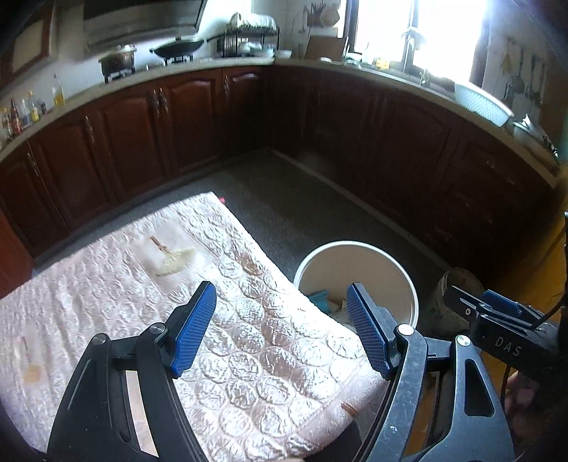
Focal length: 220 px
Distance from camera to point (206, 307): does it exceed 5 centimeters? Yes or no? Yes.
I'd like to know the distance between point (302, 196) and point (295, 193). 4.9 centimeters.
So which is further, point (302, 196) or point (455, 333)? Point (302, 196).
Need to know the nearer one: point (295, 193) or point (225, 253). Point (225, 253).
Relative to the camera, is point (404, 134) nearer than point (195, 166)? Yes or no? Yes.
